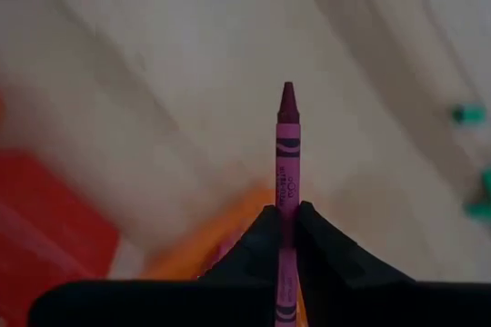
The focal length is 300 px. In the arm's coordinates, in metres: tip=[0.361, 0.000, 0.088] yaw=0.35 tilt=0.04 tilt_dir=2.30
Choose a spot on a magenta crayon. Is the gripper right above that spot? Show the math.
Magenta crayon: at (287, 159)
Spot straight below the gripper: (277, 148)
Error right in the picture ~ -0.002 m
Error up in the picture ~ 0.025 m, after correcting for the viewing angle (in raw pixels, the point is below the landing spot)
Picture right, in the arm's axes = (cos(yaw), sin(yaw)) = (cos(0.35), sin(0.35)) = (0.939, 0.343)
Picture up, in the arm's axes = (-sin(yaw), cos(yaw)) = (-0.343, 0.939)
Move = error right * picture right + error up * picture up = -0.002 * (0.939, 0.343) + 0.025 * (-0.343, 0.939) = (-0.010, 0.023) m
New position = tip + move = (0.361, 0.000) + (-0.010, 0.023) = (0.351, 0.023) m
Distance to move = sqrt((-0.010)**2 + 0.023**2) = 0.025 m
Lined up (within 0.02 m)? 0.025 >= 0.02, so no
